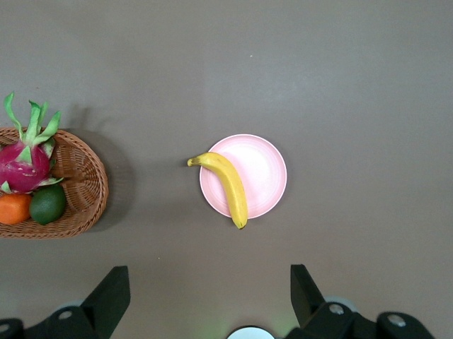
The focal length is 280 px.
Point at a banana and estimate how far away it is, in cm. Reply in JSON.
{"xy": [214, 162], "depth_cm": 59.6}
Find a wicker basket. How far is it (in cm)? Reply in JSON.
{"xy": [78, 165], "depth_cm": 62.4}
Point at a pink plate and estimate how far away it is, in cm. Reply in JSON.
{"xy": [258, 162], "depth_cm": 63.1}
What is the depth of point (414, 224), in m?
0.659
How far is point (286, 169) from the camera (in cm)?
62.4
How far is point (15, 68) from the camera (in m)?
0.604
